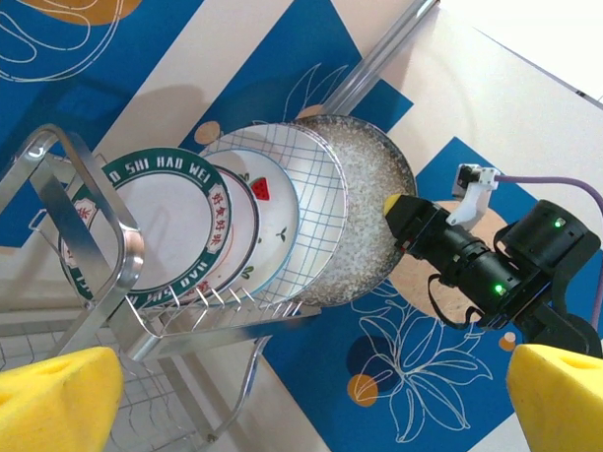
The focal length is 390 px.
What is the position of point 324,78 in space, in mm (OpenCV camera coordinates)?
(47, -300, 782)

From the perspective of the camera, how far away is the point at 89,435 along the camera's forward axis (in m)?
0.08

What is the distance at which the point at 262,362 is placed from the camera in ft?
2.82

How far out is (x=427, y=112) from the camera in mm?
785

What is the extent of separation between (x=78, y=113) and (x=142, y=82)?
94mm

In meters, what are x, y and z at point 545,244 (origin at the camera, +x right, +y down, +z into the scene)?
(0.233, 0.018, 0.363)

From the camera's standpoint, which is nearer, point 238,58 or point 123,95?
point 123,95

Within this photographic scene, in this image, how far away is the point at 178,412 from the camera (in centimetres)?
69.1

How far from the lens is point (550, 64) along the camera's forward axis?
725 millimetres

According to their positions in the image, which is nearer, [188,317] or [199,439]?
[188,317]

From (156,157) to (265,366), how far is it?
1.908ft

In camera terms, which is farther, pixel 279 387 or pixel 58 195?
pixel 279 387

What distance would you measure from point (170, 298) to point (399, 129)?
0.61 metres

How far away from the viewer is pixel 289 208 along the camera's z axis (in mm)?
468

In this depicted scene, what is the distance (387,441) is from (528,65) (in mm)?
758

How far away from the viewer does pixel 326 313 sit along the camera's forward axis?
81.9 centimetres

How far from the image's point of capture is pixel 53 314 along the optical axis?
2.117 ft

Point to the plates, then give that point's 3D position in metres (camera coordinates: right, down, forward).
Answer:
(287, 213), at (-0.017, -0.015, 0.468)

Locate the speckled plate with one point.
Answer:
(370, 182)
